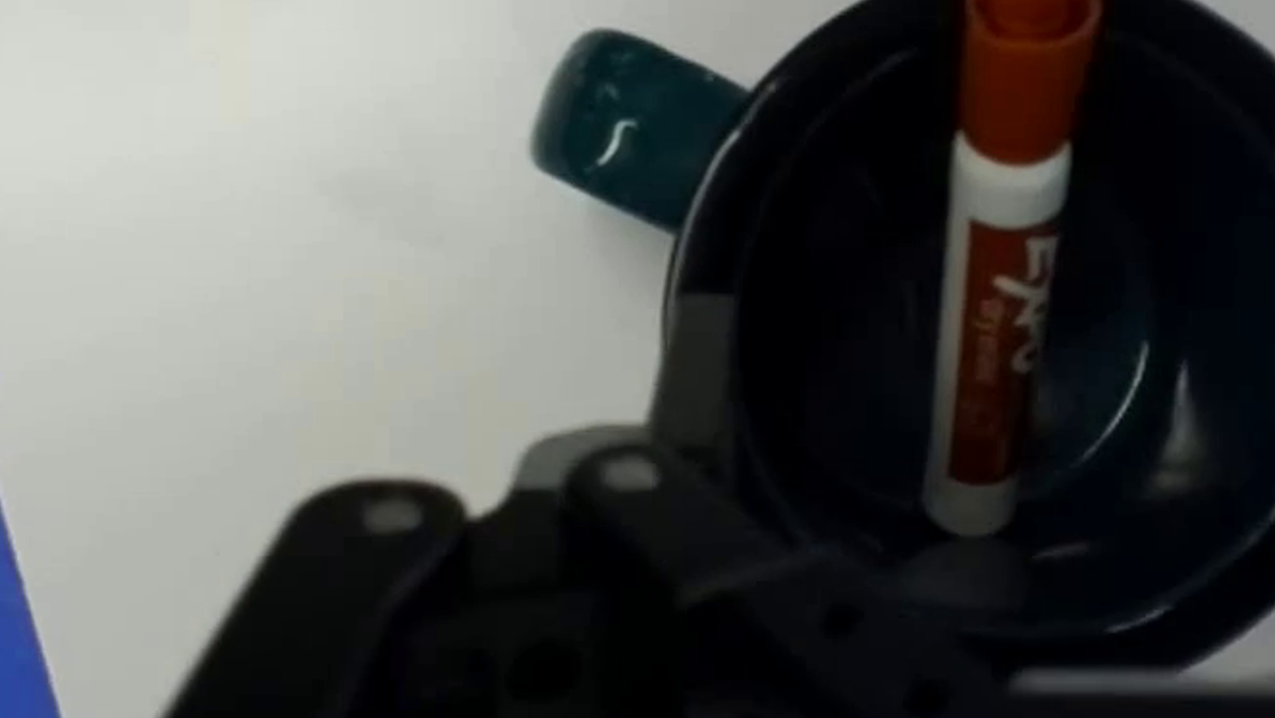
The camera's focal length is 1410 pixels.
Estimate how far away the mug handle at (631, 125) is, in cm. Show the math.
True size ≈ 2.5 cm
Opposite edges: (596, 197), (669, 50)
Size in pixels = √((669 − 596)² + (197 − 50)²) = 164 px
Depth = focal length × true size ÷ size in pixels = 1410 × 2.5 ÷ 164 = 21.5 cm
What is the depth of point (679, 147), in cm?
21.0
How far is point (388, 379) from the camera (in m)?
0.280
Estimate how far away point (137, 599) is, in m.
0.276
